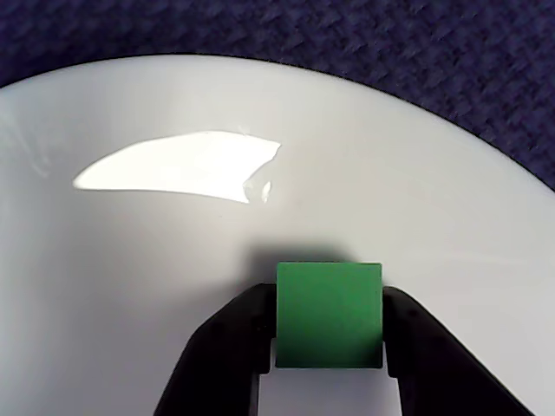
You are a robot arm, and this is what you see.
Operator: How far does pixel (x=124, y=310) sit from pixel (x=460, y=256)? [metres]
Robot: 0.090
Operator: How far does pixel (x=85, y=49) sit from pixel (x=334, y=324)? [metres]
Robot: 0.101
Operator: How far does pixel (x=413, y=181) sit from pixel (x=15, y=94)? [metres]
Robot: 0.107
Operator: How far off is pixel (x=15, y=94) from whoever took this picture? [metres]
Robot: 0.096
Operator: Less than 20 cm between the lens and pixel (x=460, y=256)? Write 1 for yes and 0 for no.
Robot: 1
